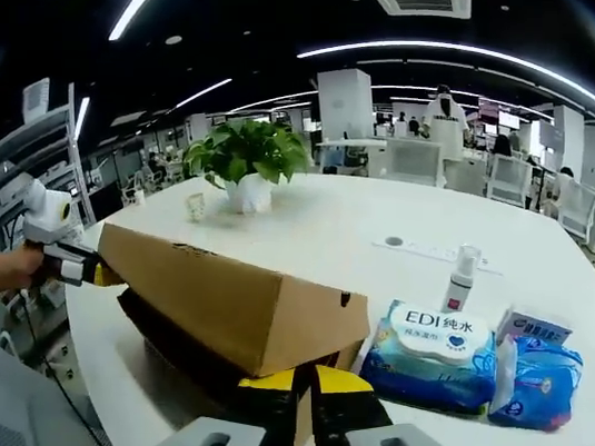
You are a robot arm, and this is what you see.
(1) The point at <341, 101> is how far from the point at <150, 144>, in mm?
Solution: About 5201mm.
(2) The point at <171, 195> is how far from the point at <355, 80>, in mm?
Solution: About 4876mm.
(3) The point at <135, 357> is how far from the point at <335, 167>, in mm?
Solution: About 4315mm.
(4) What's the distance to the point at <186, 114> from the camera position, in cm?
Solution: Roughly 589.8cm from the viewpoint.
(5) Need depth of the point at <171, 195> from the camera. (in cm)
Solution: The depth is 128.0cm.
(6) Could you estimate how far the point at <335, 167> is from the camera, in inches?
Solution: 168.1in, roughly.
